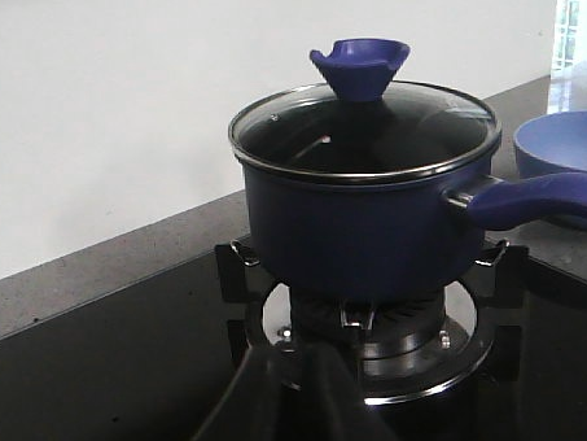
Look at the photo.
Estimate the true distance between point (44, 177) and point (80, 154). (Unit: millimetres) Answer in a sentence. The direct distance between point (44, 177) and point (80, 154) works out to 36 millimetres.
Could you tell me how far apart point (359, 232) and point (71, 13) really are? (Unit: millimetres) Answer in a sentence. A string stretched from point (359, 232) to point (71, 13) would measure 330 millimetres.
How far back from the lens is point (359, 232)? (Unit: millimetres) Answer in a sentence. The camera sees point (359, 232) at a depth of 346 millimetres.
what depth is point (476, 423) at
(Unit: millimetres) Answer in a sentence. Point (476, 423) has a depth from the camera of 373 millimetres.
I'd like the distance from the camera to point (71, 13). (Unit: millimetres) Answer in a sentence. In this image, the depth of point (71, 13) is roughly 523 millimetres.
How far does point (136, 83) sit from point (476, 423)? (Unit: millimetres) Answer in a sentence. The straight-line distance between point (476, 423) and point (136, 83) is 400 millimetres.
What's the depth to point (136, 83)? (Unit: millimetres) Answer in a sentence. Seen from the camera, point (136, 83) lies at a depth of 576 millimetres.
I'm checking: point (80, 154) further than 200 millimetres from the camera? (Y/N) Y
